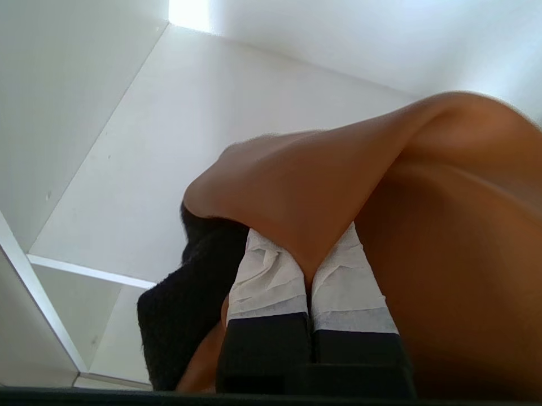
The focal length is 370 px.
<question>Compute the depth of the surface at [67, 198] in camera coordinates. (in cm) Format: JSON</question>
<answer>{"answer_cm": 39}</answer>
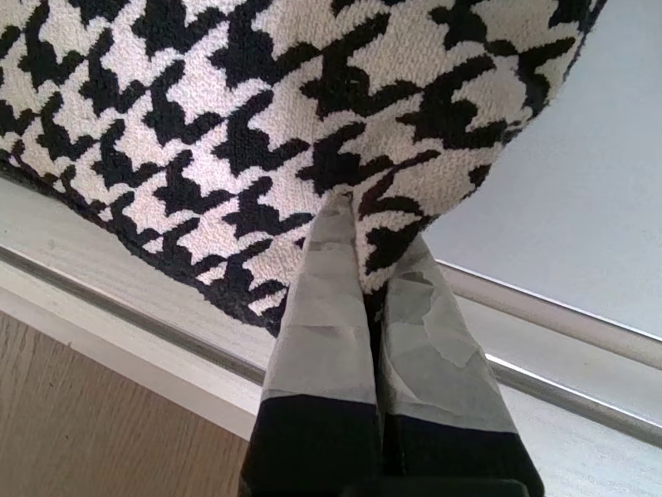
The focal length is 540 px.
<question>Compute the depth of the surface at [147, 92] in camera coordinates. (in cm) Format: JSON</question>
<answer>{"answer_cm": 15}</answer>
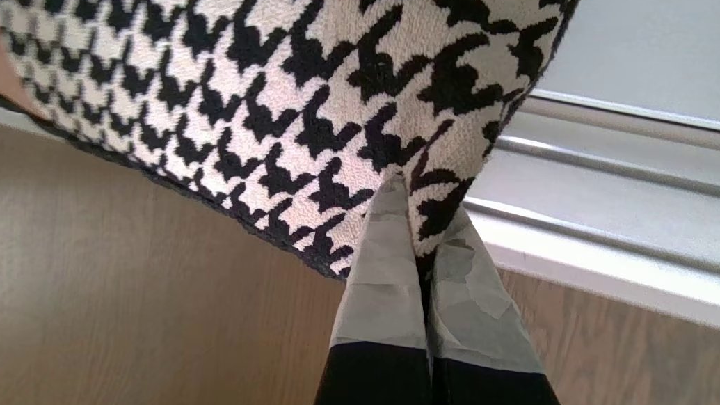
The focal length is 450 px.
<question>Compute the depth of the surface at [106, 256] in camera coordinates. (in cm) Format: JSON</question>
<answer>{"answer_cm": 45}</answer>
